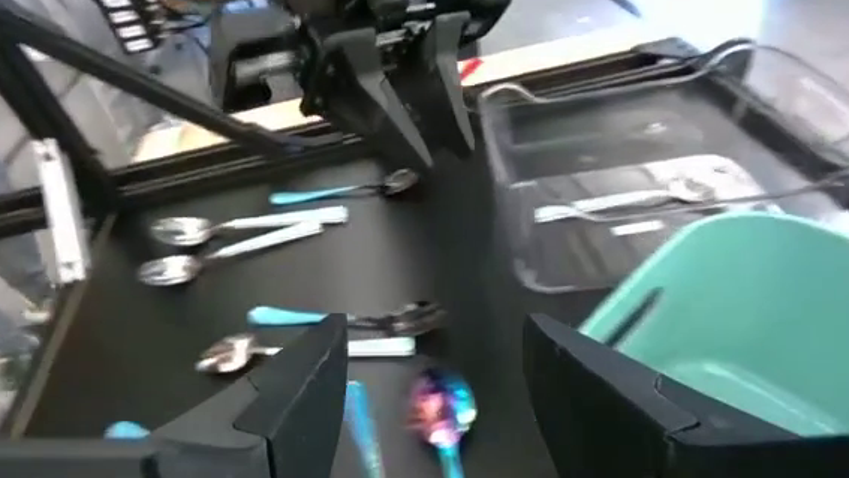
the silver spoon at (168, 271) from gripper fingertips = 44 centimetres
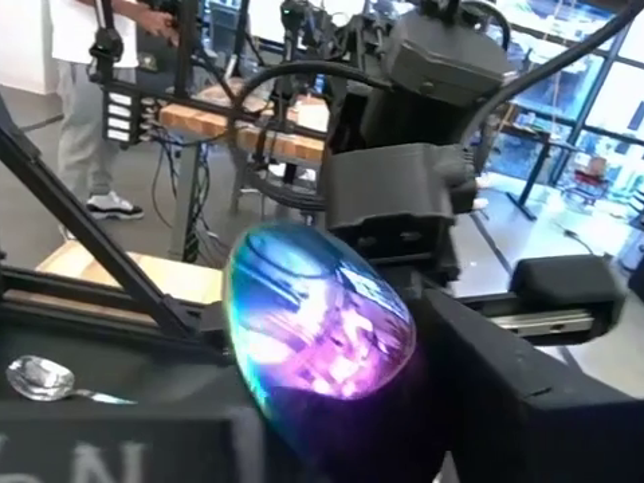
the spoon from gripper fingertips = 45 centimetres
